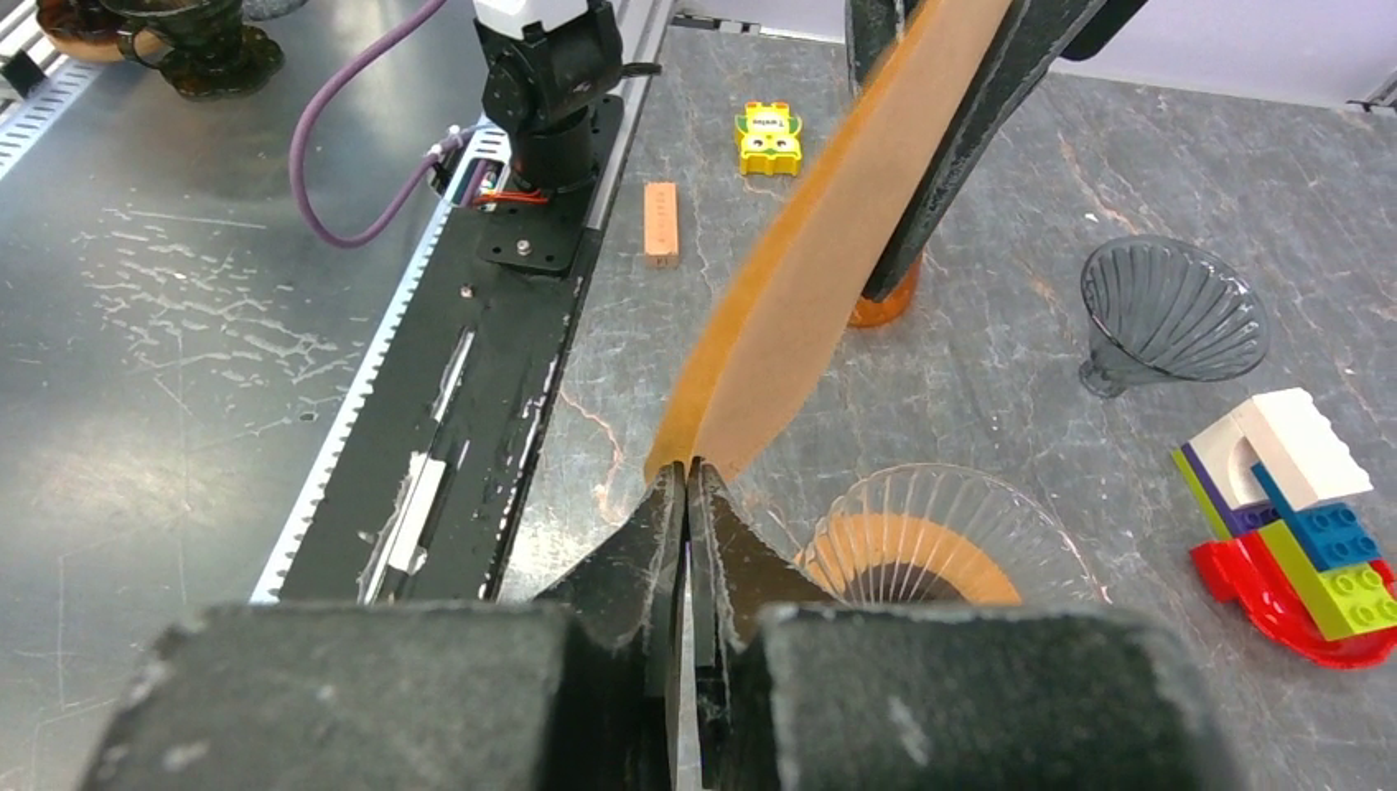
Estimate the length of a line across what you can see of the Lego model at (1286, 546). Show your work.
Actual size ≈ 14.4 cm
Edge pixels: (1252, 398), (1314, 661)
Size in pixels = √((1314 - 1252)² + (661 - 398)²) = 270 px
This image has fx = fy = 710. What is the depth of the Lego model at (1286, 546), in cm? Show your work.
Depth = focal length × actual size / size in pixels = 710 × 14.4 / 270 = 37.9 cm
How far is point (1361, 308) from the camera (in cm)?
53.6
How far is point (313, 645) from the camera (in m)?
0.033
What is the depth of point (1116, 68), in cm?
68.6
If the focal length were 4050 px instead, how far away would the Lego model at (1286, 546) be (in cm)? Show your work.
Depth = focal length × actual size / size in pixels = 4050 × 14.4 / 270 = 216.0 cm
